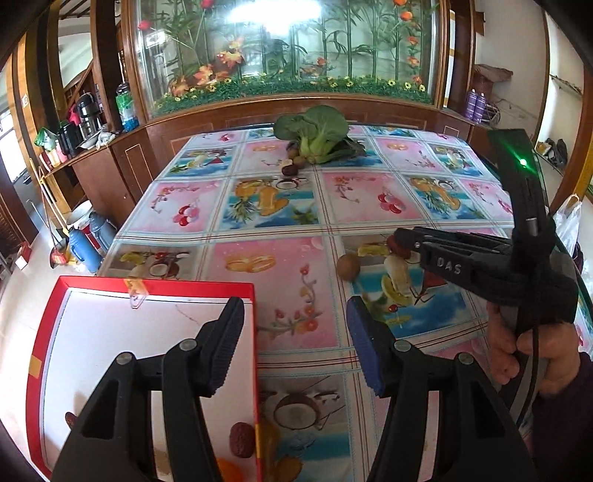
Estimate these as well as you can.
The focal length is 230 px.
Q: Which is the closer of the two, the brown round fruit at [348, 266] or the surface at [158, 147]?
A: the brown round fruit at [348, 266]
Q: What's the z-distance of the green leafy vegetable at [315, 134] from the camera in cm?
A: about 33.4 centimetres
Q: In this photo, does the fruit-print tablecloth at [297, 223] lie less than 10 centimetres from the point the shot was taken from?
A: no
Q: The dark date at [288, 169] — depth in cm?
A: about 33.5 centimetres
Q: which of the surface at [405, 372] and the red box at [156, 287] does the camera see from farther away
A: the red box at [156, 287]
